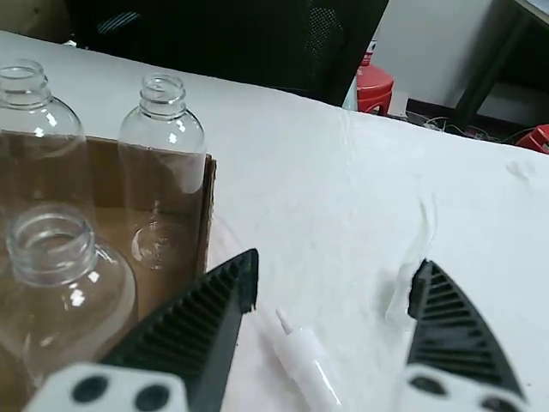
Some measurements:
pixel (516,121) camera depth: 187.8 centimetres
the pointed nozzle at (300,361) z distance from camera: 19.1 centimetres
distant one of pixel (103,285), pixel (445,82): Pixel (445,82)
